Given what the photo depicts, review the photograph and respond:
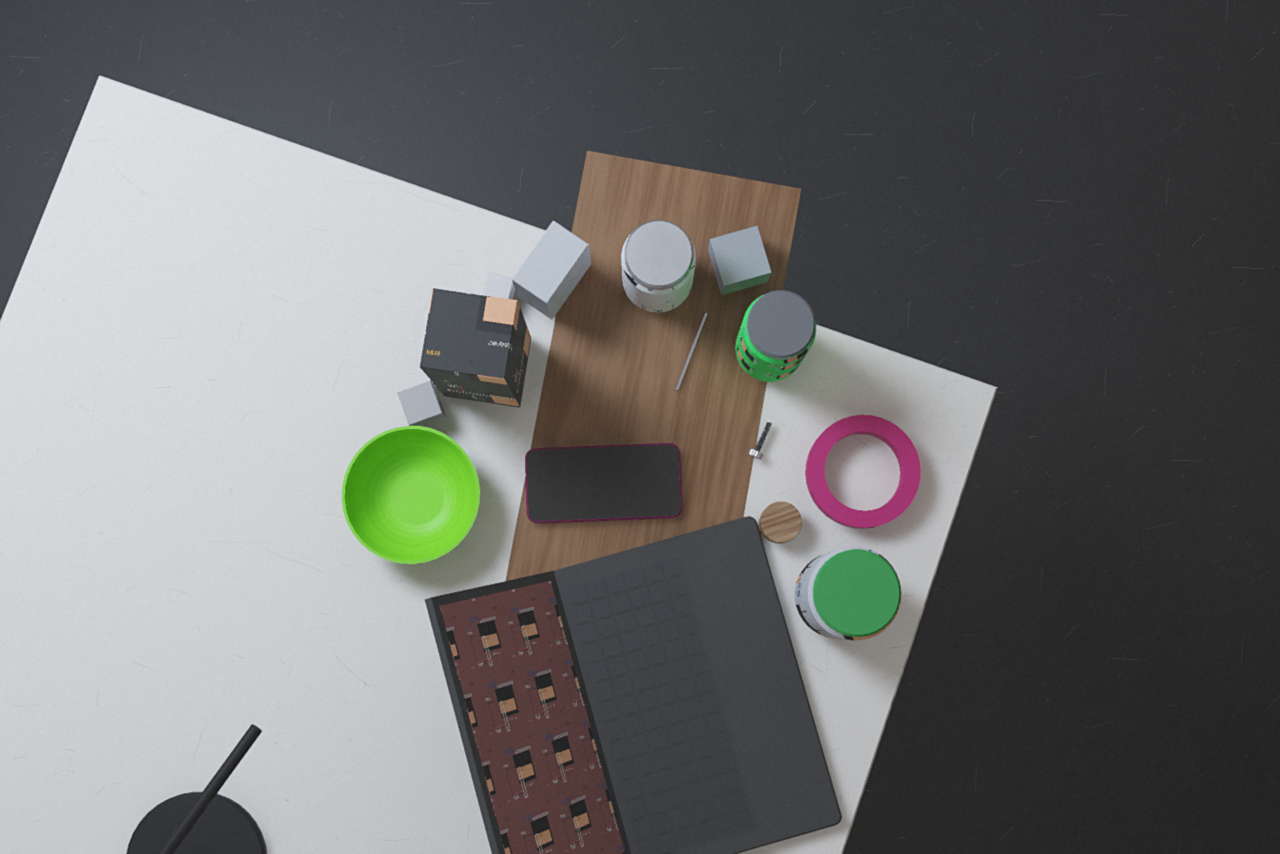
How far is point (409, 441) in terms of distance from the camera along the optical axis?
62.95 inches

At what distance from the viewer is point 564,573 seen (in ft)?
5.24

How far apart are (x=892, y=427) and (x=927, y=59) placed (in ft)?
3.29

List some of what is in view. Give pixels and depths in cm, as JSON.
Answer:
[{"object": "block", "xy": [421, 404], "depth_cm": 159.3}, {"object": "laptop", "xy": [636, 703], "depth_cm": 158.2}]

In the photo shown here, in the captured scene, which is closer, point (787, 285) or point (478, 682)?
point (478, 682)

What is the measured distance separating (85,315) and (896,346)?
3.855 feet

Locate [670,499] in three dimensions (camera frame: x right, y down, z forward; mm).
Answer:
(29, 70, 1608)

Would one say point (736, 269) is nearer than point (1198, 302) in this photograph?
Yes

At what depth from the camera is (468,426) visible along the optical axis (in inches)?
63.97

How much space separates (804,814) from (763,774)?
0.175 feet

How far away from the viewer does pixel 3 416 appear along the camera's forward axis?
1626 millimetres

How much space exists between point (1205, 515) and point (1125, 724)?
316 millimetres

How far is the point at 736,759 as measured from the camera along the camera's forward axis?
5.170 feet

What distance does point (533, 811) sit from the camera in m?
1.47

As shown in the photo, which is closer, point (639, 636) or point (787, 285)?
point (639, 636)

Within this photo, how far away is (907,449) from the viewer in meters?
1.60

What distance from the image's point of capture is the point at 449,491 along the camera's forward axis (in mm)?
1613

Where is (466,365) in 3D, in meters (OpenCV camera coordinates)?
(-0.150, -0.053, 1.438)
